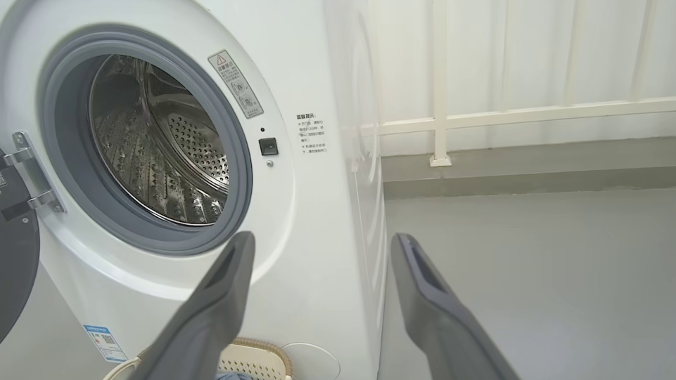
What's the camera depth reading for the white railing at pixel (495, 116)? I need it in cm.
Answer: 112.0 cm
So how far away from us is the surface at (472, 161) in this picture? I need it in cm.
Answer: 122.1 cm
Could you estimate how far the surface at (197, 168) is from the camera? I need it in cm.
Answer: 78.7 cm
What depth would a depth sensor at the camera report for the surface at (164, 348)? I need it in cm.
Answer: 6.1 cm
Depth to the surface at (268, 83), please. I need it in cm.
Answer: 35.7 cm
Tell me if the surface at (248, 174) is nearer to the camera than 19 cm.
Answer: nope
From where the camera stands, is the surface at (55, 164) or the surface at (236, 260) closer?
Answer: the surface at (236, 260)
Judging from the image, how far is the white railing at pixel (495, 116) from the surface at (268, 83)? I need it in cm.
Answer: 95.7 cm
